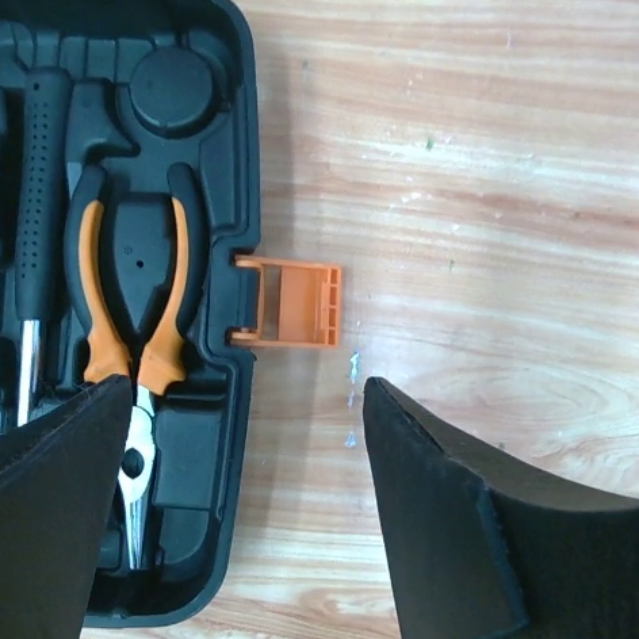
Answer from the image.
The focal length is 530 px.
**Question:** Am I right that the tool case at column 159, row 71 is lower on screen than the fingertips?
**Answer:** no

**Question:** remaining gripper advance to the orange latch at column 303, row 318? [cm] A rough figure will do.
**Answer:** approx. 7 centimetres

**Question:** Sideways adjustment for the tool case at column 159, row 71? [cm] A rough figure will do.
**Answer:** left by 4 centimetres

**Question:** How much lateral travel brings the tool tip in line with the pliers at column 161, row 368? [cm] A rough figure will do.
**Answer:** left by 4 centimetres

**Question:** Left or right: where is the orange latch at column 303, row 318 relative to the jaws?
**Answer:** right

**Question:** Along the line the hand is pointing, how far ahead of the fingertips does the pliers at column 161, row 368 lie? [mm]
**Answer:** approx. 37 millimetres

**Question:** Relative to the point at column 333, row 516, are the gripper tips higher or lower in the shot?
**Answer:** higher

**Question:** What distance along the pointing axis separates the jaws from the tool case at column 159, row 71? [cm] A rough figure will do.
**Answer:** approx. 14 centimetres

